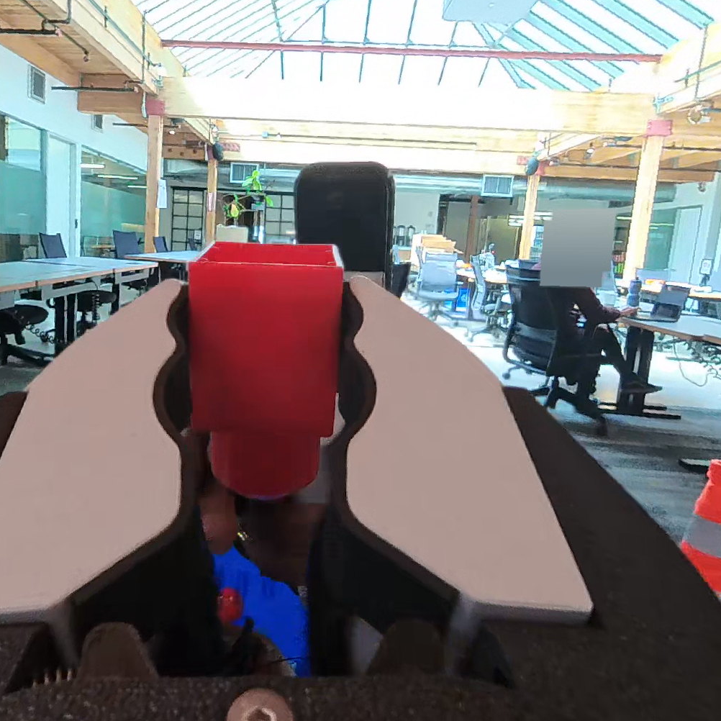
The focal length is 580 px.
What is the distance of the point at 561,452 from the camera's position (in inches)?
3.47

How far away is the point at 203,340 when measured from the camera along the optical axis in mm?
117

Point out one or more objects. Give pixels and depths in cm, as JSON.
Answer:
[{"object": "red mega block", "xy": [262, 350], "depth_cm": 11.9}, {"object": "orange cone", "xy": [715, 530], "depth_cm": 123.5}]

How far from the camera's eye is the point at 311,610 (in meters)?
0.181

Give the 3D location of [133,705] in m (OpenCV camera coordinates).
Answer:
(-0.021, 0.030, 0.050)

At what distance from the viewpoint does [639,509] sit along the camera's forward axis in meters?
0.082

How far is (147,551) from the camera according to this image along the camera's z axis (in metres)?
0.067

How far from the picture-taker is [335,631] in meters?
0.149

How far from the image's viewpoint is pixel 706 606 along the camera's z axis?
0.235 ft

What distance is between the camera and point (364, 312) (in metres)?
0.113
